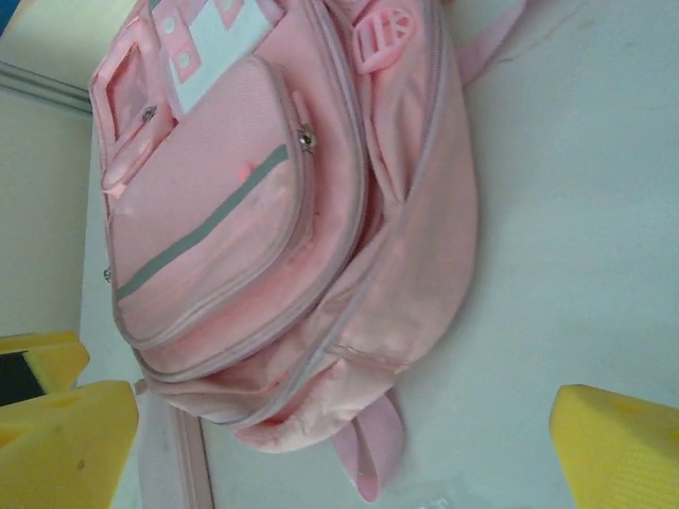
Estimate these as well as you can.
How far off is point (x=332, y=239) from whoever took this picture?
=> It's roughly 23.1 cm from the lens.
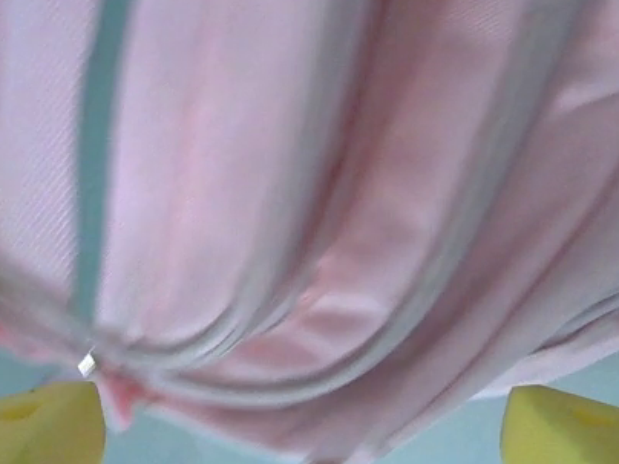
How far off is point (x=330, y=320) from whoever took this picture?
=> It's roughly 15.8 cm from the lens.
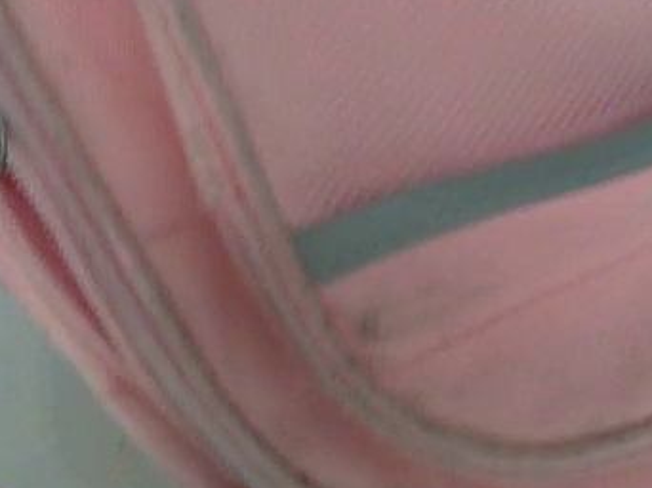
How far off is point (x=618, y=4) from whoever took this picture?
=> It's roughly 13.9 cm from the lens.
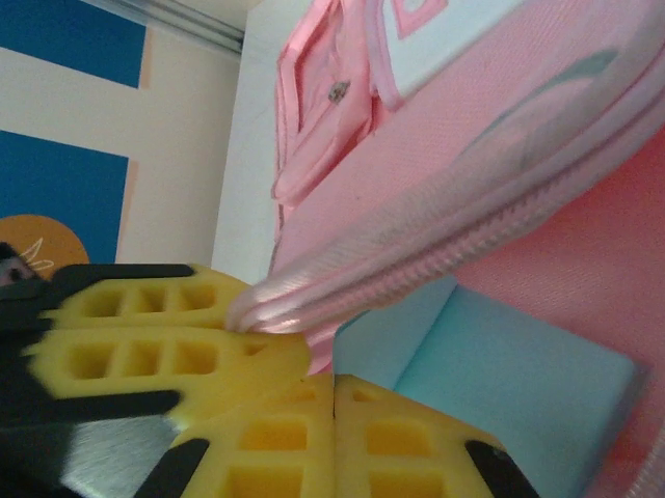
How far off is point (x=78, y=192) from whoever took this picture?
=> It's roughly 59.5 cm from the lens.
